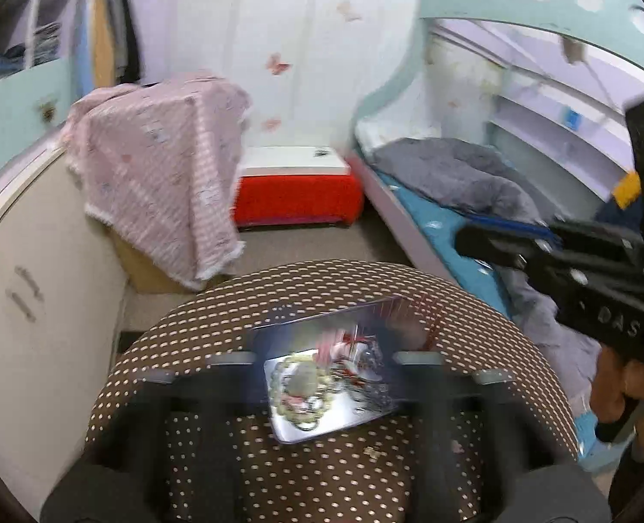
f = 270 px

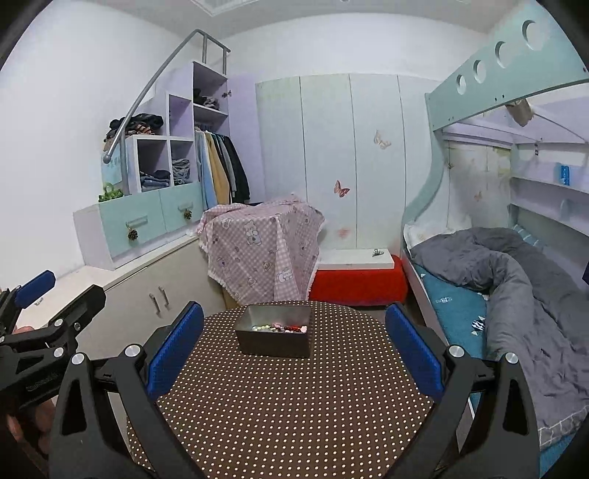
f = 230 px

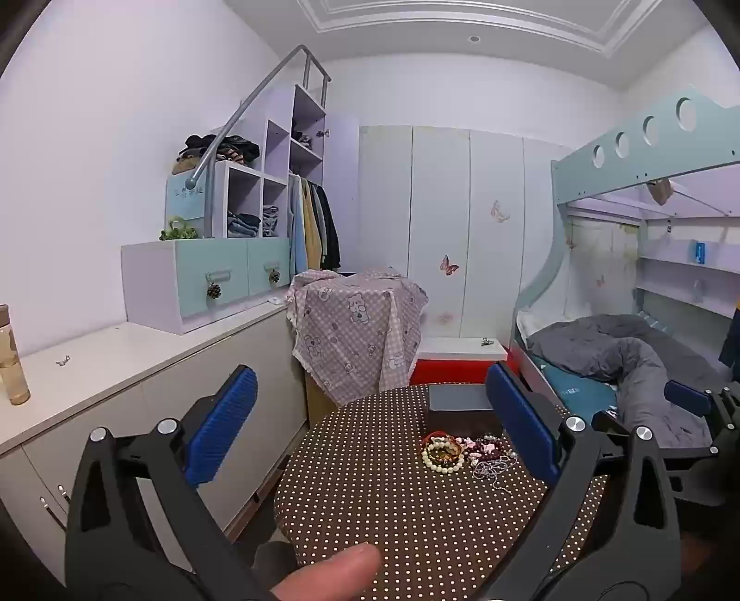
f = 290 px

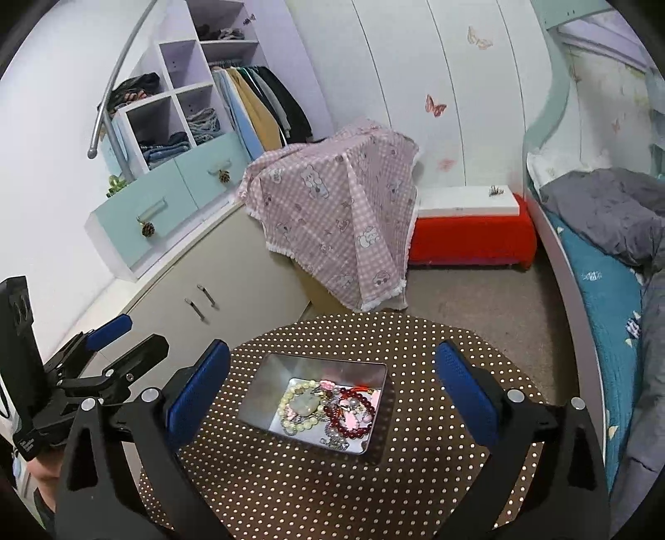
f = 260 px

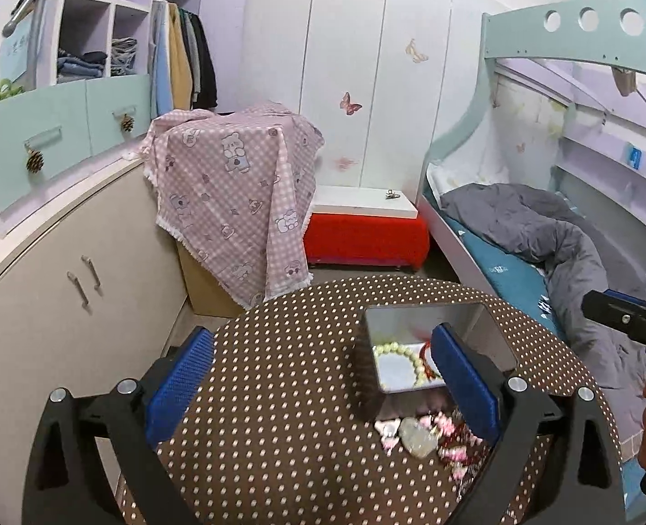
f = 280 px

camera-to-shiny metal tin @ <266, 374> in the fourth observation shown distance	11 in.
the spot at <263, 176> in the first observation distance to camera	49 in.
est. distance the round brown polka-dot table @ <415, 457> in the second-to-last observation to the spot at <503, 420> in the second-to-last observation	8 in.
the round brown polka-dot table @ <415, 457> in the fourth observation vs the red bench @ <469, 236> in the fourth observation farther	The red bench.
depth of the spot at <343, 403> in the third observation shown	50 in.
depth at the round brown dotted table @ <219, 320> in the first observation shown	11 in.
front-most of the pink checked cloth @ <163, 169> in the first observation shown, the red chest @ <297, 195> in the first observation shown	The pink checked cloth.
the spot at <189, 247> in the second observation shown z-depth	44 in.
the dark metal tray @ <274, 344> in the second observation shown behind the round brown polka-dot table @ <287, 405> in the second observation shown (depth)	4 in.
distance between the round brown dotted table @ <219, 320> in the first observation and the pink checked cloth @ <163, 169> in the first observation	25 in.
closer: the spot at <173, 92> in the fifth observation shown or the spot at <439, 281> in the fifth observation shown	The spot at <439, 281> in the fifth observation shown.
